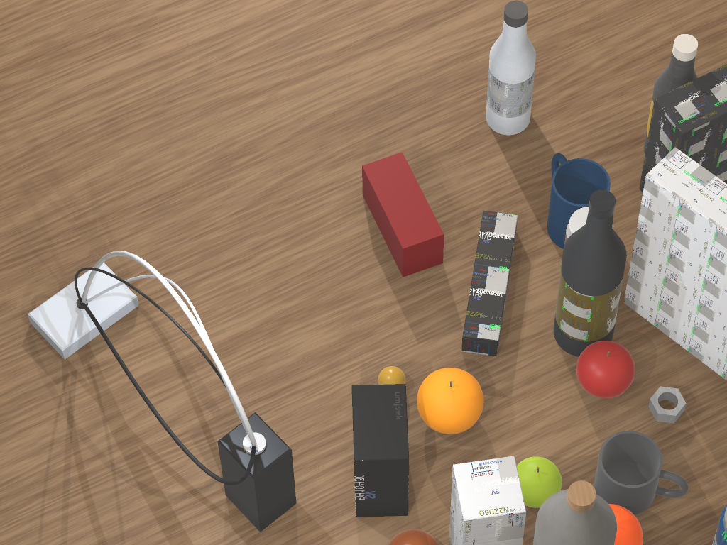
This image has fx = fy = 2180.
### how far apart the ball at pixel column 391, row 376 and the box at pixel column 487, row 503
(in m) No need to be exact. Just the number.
0.3

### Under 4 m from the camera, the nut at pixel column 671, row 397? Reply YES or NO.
YES

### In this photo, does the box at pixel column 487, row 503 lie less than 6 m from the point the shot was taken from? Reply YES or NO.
YES

